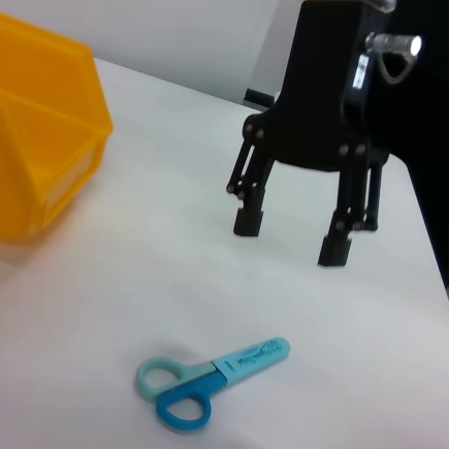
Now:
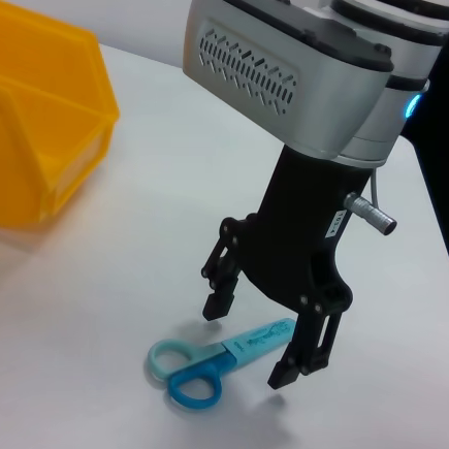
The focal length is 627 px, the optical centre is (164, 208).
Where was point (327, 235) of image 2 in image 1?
moved
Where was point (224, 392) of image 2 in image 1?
[214, 413]
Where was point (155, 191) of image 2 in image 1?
[147, 206]
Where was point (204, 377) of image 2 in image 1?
[194, 397]
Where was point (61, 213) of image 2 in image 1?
[52, 226]
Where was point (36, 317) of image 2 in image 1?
[23, 332]
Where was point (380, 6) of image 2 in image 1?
moved
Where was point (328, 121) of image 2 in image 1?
moved
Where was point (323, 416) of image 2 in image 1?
[314, 439]
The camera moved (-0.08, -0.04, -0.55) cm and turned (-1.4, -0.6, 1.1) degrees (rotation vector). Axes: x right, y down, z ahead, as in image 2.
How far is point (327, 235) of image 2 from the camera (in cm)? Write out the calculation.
Match in image 1: it moved, so can't triangulate
Depth by eye ≈ 32.7 cm
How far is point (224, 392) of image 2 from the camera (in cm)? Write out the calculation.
Match in image 1: (214, 413)
Lens distortion: small
With the camera's turn undone = (214, 413) rotated by (1.4, 0.6, -1.1) degrees = (224, 395)
Parallax in y = 395 - 392 = 3 px, too small to triangulate
Depth by eye ≈ 39.1 cm
